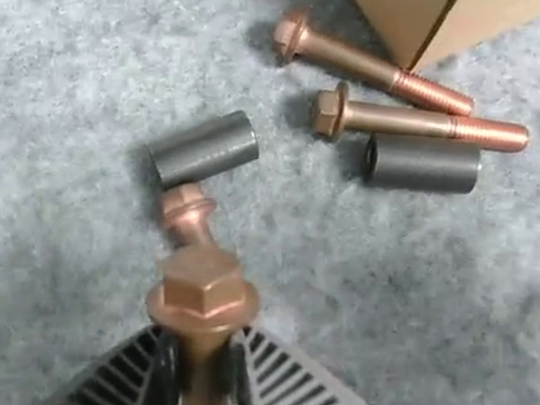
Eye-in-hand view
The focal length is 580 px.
Q: Between the dark sleeve and the copper bolt, which is nearer the lens?
A: the copper bolt
Q: Would you say the dark sleeve is wider than 30 mm?
A: no
Q: How long is the dark sleeve in actual size? No need to be exact.
A: 35 mm
